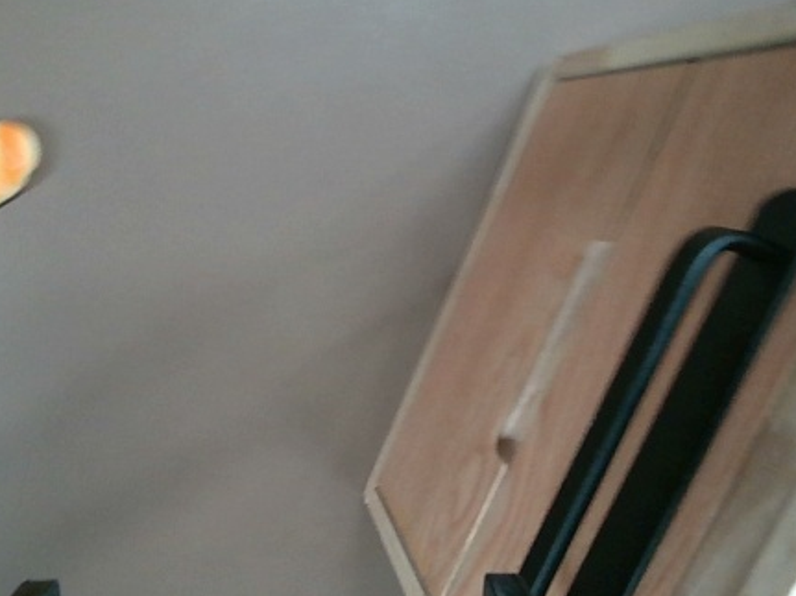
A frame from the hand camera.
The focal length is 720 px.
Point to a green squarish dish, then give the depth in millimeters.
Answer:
I can't spot any green squarish dish.
The handle near column 667, row 427 sideways from the fingers: how far?
Answer:
I'd say 141 millimeters to the right.
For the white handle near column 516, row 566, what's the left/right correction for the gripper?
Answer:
I'd need a view that shows the white handle, and this one doesn't.
